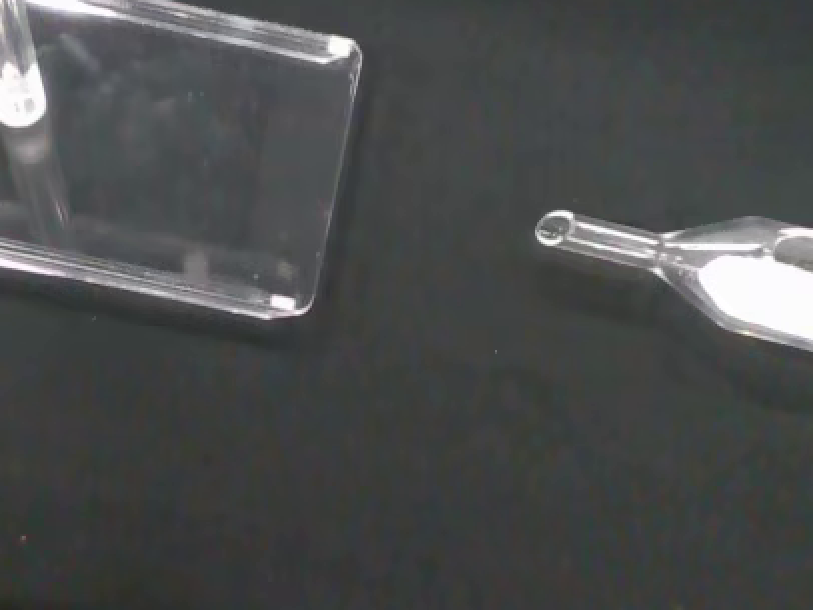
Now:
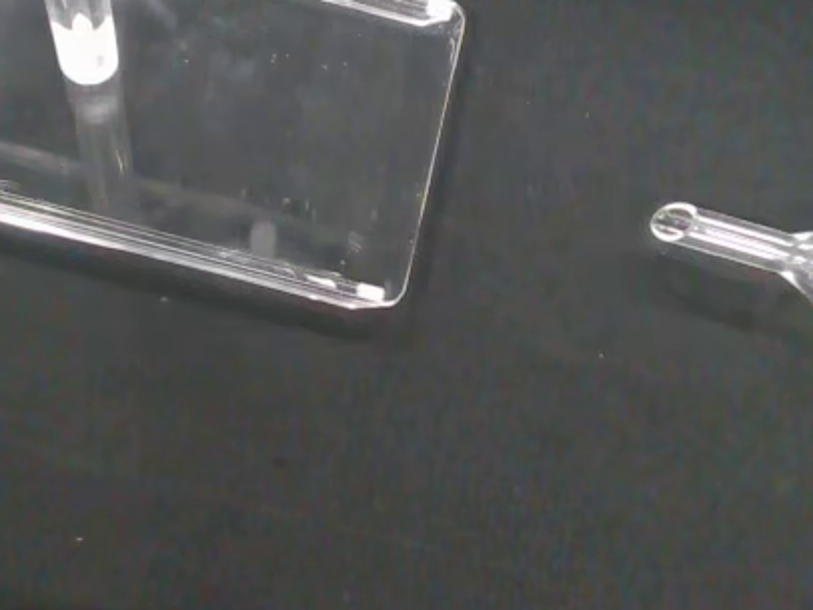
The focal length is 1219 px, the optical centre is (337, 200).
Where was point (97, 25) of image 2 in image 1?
[24, 72]
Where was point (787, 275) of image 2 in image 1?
[657, 271]
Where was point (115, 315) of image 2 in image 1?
[50, 335]
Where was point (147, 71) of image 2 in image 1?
[74, 113]
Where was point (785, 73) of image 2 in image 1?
[653, 91]
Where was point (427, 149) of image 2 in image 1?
[332, 172]
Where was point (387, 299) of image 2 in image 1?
[298, 308]
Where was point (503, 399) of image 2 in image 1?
[407, 394]
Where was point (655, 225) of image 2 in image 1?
[539, 231]
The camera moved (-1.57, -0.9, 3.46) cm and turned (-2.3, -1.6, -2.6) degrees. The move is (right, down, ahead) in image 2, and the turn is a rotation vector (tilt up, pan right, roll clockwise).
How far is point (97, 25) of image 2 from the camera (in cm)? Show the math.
In image 1: (24, 72)
Lens distortion: small
With the camera's turn undone = (24, 72) rotated by (2.3, 1.6, 2.6) degrees = (66, 10)
Disparity in x = 66 - 97 = -31 px
Pixels from centre = 66 - 337 = -271 px
Depth = (focal length · move right - pixels from centre · move ahead) / disparity = (1219 · (-1.57) - (-271) · 3.46) / (-31) = (-1913.83 - (-937.66)) / (-31) = -976.17 / (-31) = 31.5 cm
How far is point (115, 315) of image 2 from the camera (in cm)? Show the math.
In image 1: (50, 335)
Lens distortion: small
With the camera's turn undone = (50, 335) rotated by (2.3, 1.6, 2.6) degrees = (82, 273)
Disparity in y = 273 - 315 = -42 px
Pixels from centre = 273 - 200 = 73 px
Depth = (focal length · move down - pixels from centre · move ahead) / disparity = (1219 · (-0.9) - 73 · 3.46) / (-42) = (-1097.1 - 252.58) / (-42) = -1349.68 / (-42) = 32.1 cm
